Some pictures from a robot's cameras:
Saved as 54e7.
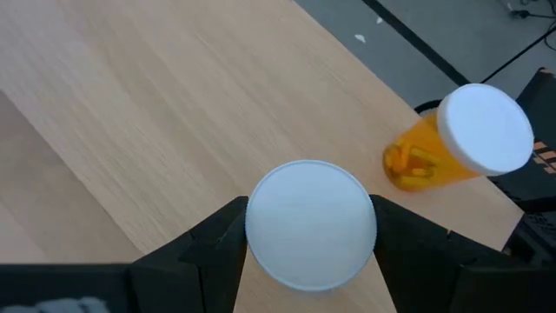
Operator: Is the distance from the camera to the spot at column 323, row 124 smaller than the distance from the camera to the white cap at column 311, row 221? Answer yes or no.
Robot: No.
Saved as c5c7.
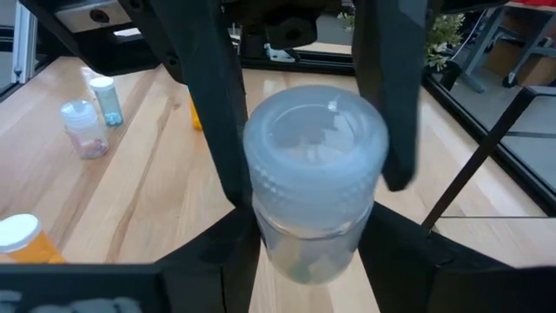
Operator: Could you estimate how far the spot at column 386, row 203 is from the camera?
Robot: 0.331 m from the camera.
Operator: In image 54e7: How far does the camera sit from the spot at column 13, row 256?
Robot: It's roughly 0.178 m from the lens.
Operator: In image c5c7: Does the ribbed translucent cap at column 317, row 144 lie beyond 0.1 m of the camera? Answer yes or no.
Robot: No.
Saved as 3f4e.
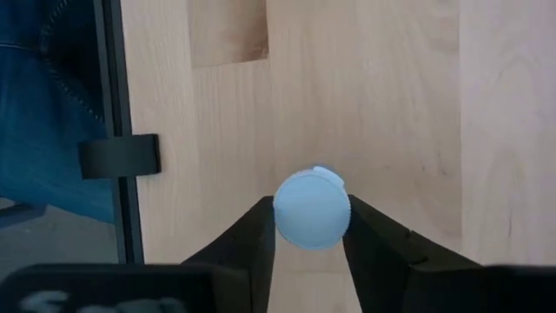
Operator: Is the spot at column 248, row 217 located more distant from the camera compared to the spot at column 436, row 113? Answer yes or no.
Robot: No.
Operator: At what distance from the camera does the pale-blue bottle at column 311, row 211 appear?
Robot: About 0.093 m.
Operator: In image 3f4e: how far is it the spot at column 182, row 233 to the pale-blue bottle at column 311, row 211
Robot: It's about 0.110 m.
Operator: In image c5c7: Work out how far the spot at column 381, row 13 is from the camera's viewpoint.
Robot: It's 0.068 m away.
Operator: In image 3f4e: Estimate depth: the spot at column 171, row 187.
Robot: It's roughly 0.172 m from the lens.
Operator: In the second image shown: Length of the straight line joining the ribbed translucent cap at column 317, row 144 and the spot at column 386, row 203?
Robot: Roughly 0.298 m.
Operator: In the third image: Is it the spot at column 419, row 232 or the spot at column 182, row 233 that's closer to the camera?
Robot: The spot at column 419, row 232, I think.
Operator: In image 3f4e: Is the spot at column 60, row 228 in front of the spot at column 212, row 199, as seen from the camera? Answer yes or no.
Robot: No.
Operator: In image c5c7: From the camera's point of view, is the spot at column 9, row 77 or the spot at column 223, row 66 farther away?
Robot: The spot at column 9, row 77 is further away.
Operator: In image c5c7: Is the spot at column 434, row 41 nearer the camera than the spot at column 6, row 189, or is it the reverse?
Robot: Closer: the spot at column 6, row 189
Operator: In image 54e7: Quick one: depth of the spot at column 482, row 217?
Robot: Approximately 0.188 m.
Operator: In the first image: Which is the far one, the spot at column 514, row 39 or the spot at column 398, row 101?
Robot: The spot at column 514, row 39 is further.
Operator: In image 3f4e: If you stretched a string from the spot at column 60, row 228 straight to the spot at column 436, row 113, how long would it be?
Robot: 1.152 m
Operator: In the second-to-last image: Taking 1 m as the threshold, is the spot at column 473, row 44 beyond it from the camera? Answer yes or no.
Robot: Yes.
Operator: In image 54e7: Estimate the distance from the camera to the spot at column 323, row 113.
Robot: Around 0.194 m.
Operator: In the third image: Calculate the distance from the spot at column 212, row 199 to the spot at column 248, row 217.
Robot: Estimated: 0.089 m.
